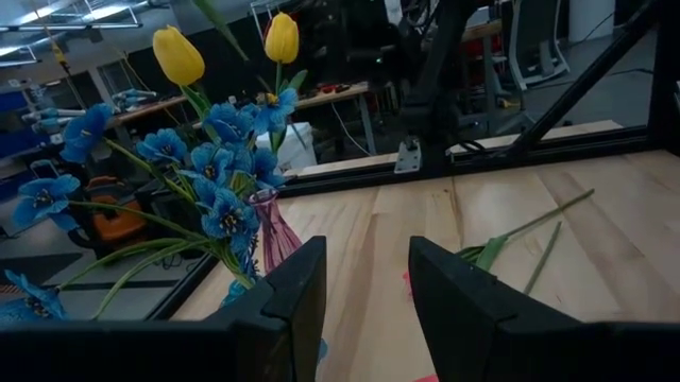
### In a horizontally flipped copy of this image, which side of the red vase at pixel (x=282, y=242) would the green stem at pixel (x=556, y=232) be on, right or left?
Left

### Which way should the gripper drift, left or right, to steer clear of the green stem at pixel (x=556, y=232)?
Left

